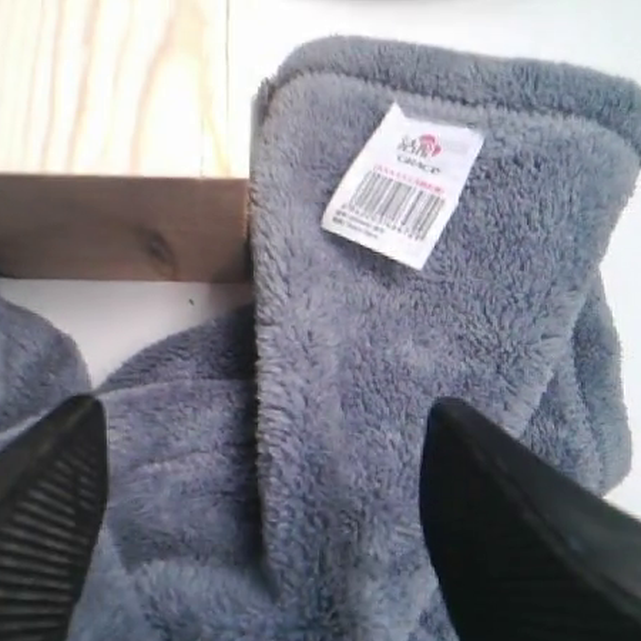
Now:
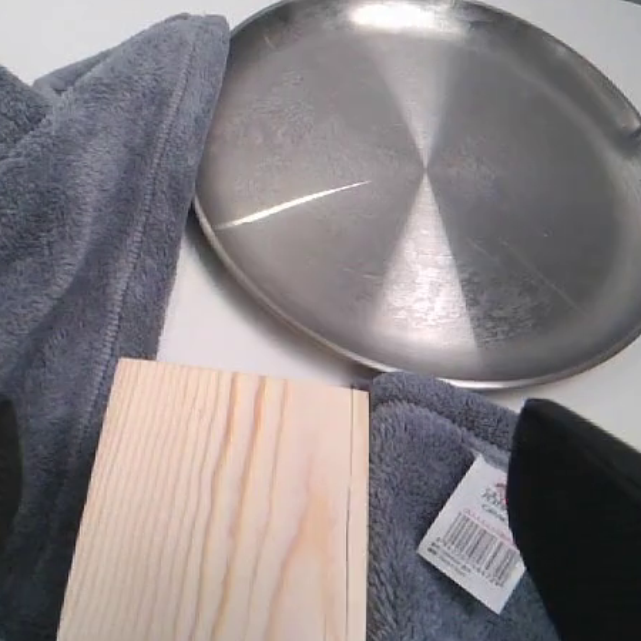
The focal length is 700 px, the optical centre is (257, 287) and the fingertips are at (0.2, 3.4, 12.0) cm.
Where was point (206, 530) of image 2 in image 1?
[59, 39]
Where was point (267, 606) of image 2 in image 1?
[132, 106]
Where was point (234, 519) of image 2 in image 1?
[88, 23]
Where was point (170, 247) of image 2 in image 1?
out of view
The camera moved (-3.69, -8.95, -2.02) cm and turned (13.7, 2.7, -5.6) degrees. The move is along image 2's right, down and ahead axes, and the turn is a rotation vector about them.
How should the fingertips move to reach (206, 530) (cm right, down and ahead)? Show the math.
Same point in image 1: (59, 39)
Lens distortion: small
Without the rotation = (59, 39) rotated by (-13.7, -2.7, 5.6) degrees = (51, 195)
Parallax in y = 195 - 530 = -335 px
Pixels from centre = 195 - 287 = -92 px
Depth = (focal length × move down - pixels from centre × move ahead) / parallax = (700 × (-8.95) - (-92) × (-2.02)) / (-335) = (-6265 - 185.84) / (-335) = -6450.84 / (-335) = 19.3 cm
Right of the camera = (x - centre x) × depth / focal length = (206 - 257) × 19.3 / 700 = -1.4 cm
Down from the camera = (y - centre y) × depth / focal length = (530 - 287) × 19.3 / 700 = 6.7 cm
Offset = (right, down, depth) - fingertips = (-1.4, 6.7, 19.3) - (0.2, 3.4, 12.0) = (-1.6, 3.3, 7.3) cm
If I closed now, would that point be between the fingertips? no
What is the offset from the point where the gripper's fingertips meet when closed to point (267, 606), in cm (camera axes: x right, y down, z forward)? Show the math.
Same point in image 1: (132, 106)
Lens distortion: small
Without the rotation = (132, 106) rotated by (-13.7, -2.7, 5.6) degrees = (112, 264)
Parallax in y = 264 - 606 = -342 px
Pixels from centre = 264 - 287 = -23 px
Depth = (focal length × move down - pixels from centre × move ahead) / parallax = (700 × (-8.95) - (-23) × (-2.02)) / (-342) = (-6265 - 46.46) / (-342) = -6311.46 / (-342) = 18.5 cm
Right of the camera = (x - centre x) × depth / focal length = (267 - 257) × 18.5 / 700 = 0.3 cm
Down from the camera = (y - centre y) × depth / focal length = (606 - 287) × 18.5 / 700 = 8.4 cm
Offset = (right, down, depth) - fingertips = (0.3, 8.4, 18.5) - (0.2, 3.4, 12.0) = (0.1, 5.0, 6.5) cm
If I closed now, would that point be between the fingertips? no
